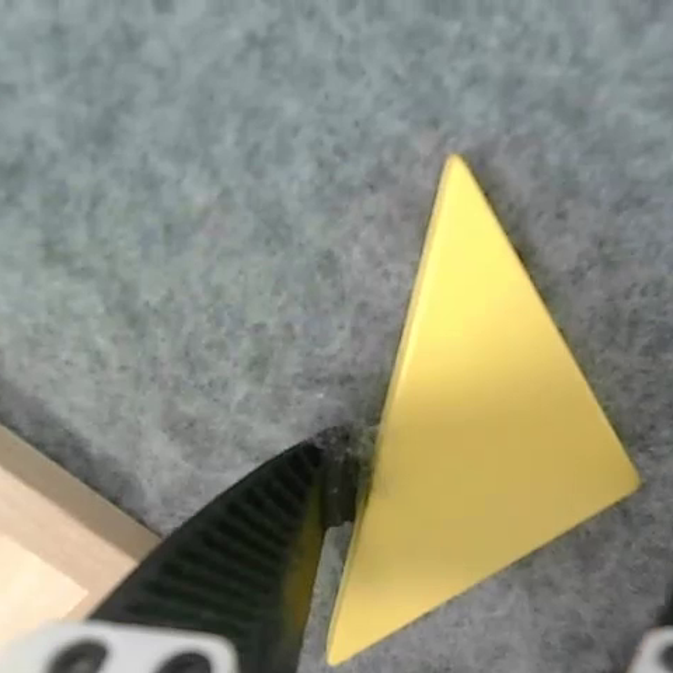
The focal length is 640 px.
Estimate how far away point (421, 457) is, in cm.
11.2
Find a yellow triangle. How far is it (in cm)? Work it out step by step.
Pixel: (499, 452)
Endpoints: (384, 408), (634, 470)
Size in pixels = sqrt((634 - 384)^2 + (470 - 408)^2) = 258 px
Actual size: about 4.8 cm
Depth = focal length * actual size / size in pixels = 640 * 4.8 / 258 = 11.9 cm
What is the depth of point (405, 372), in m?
0.108
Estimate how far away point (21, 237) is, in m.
0.103
